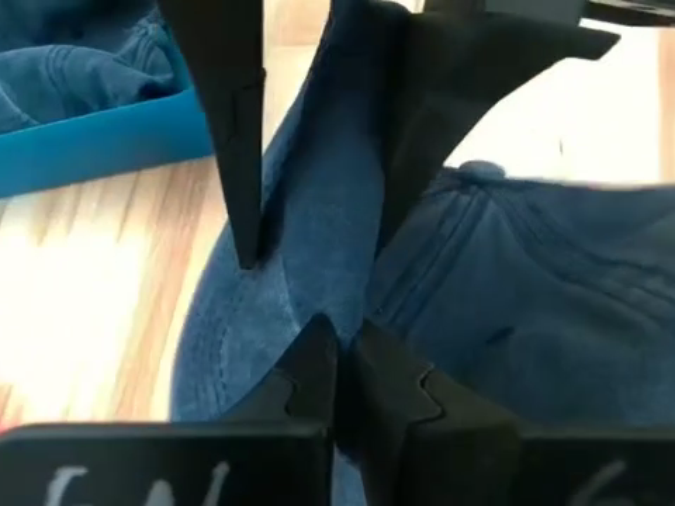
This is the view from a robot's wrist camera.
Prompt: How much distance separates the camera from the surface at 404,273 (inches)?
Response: It's roughly 9.3 inches from the lens.

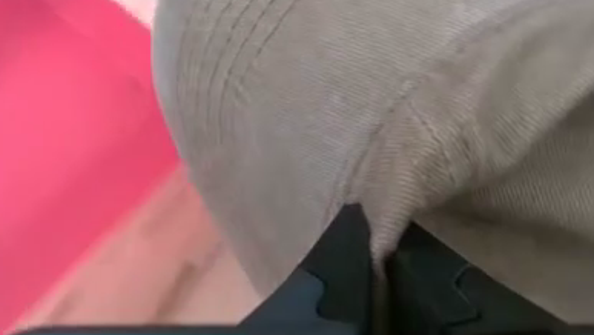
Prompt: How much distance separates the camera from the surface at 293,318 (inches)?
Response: It's roughly 2.4 inches from the lens.

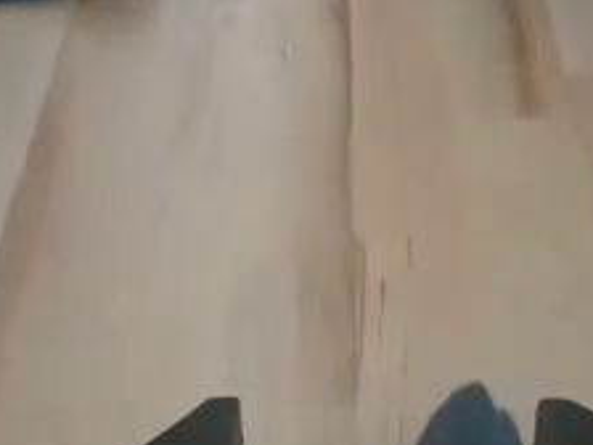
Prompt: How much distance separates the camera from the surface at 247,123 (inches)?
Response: It's roughly 14.6 inches from the lens.

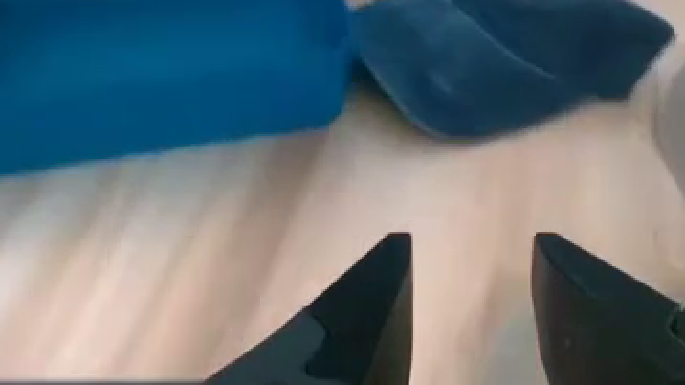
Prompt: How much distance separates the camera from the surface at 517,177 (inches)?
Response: It's roughly 14.1 inches from the lens.

